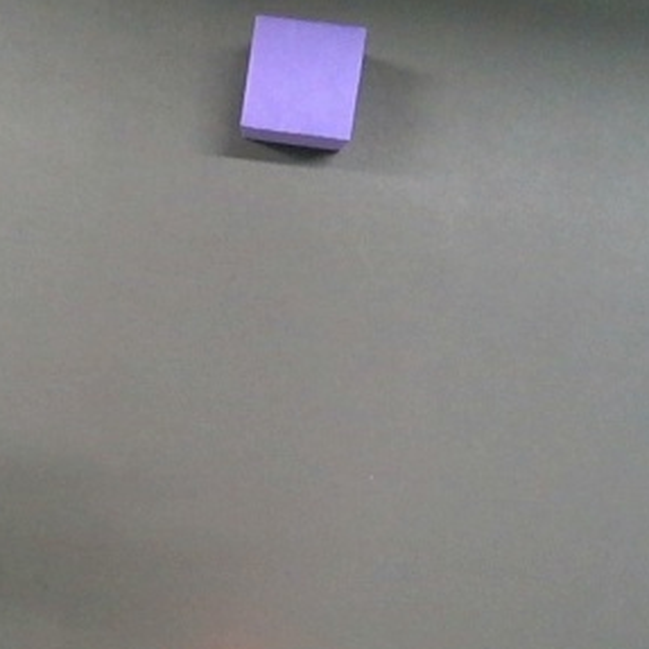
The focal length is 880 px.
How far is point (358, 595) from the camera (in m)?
0.589
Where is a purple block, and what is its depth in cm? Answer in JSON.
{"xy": [306, 64], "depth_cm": 47.7}
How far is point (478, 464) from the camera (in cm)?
56.7
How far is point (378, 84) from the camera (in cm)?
53.4
